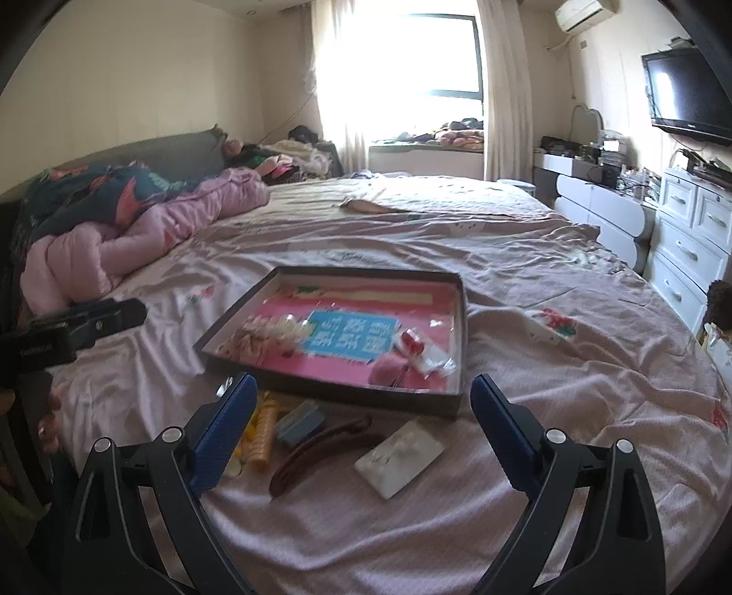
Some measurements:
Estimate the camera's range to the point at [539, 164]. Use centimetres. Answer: About 207.6 centimetres
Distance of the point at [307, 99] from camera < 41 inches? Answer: No
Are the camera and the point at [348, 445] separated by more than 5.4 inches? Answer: Yes
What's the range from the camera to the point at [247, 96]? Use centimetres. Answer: About 227.9 centimetres
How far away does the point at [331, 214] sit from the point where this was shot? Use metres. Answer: About 0.931 metres
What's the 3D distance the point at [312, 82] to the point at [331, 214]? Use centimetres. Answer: About 244.2 centimetres
